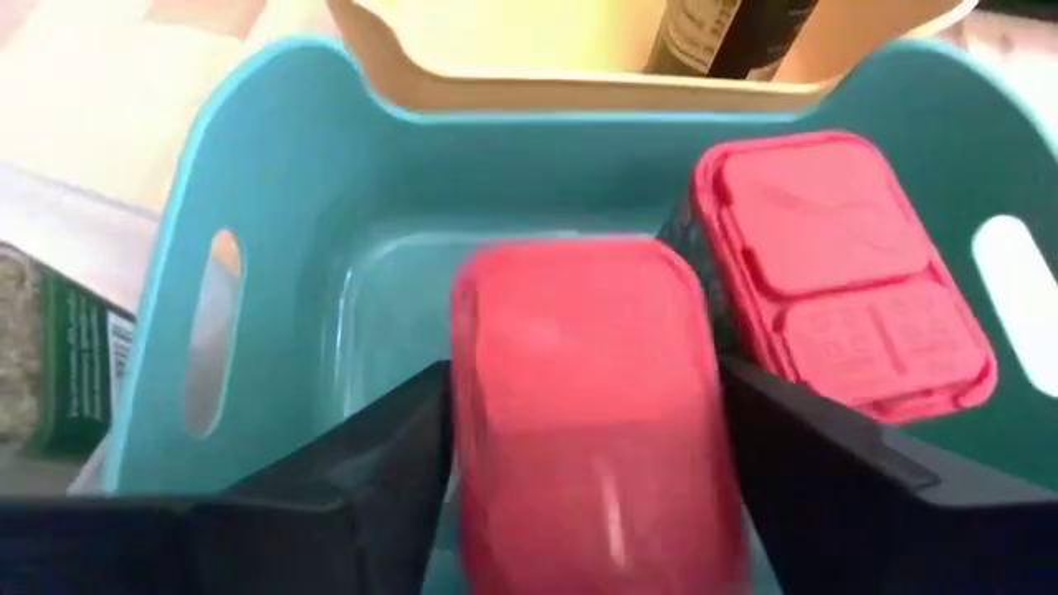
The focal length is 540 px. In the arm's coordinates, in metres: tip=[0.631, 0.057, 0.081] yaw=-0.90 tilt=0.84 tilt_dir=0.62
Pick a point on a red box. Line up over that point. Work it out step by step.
Red box: pixel (589, 397)
Where the gripper would land: (580, 385)
Error right in the picture ≈ -0.002 m
Error up in the picture ≈ -0.009 m
Picture right, in the arm's axes = (cos(yaw), sin(yaw)) = (cos(-0.90), sin(-0.90)) = (0.622, -0.783)
Picture up, in the arm's axes = (-sin(yaw), cos(yaw)) = (0.783, 0.622)
Move = error right × picture right + error up × picture up = -0.002 × (0.622, -0.783) + (-0.009) × (0.783, 0.622) = (-0.008, -0.004) m
New position = tip + move = (0.631, 0.057) + (-0.008, -0.004) = (0.623, 0.053) m
Length of the move = √((-0.008)² + (-0.004)²) = 0.009 m
Lined up before the move (within 0.02 m)? 0.009 < 0.02, so yes
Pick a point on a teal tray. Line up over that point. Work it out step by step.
Teal tray: pixel (265, 149)
Where the gripper would land: (580, 385)
Error right in the picture ≈ -0.077 m
Error up in the picture ≈ 0.060 m
Picture right, in the arm's axes = (cos(yaw), sin(yaw)) = (cos(-0.90), sin(-0.90)) = (0.622, -0.783)
Picture up, in the arm's axes = (-sin(yaw), cos(yaw)) = (0.783, 0.622)
Move = error right × picture right + error up × picture up = -0.077 × (0.622, -0.783) + 0.060 × (0.783, 0.622) = (-0.001, 0.098) m
New position = tip + move = (0.631, 0.057) + (-0.001, 0.098) = (0.630, 0.155) m
Length of the move = √((-0.001)² + 0.098²) = 0.098 m
Lined up before the move (within 0.02 m)? 0.098 ≥ 0.02, so no
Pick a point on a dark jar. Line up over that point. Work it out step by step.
Dark jar: pixel (726, 40)
Where the gripper would land: (580, 385)
Error right in the picture ≈ 0.056 m
Error up in the picture ≈ 0.124 m
Picture right, in the arm's axes = (cos(yaw), sin(yaw)) = (cos(-0.90), sin(-0.90)) = (0.622, -0.783)
Picture up, in the arm's axes = (-sin(yaw), cos(yaw)) = (0.783, 0.622)
Move = error right × picture right + error up × picture up = 0.056 × (0.622, -0.783) + 0.124 × (0.783, 0.622) = (0.132, 0.033) m
New position = tip + move = (0.631, 0.057) + (0.132, 0.033) = (0.763, 0.090) m
Length of the move = √(0.132² + 0.033²) = 0.136 m
Lined up before the move (within 0.02 m)? 0.136 ≥ 0.02, so no
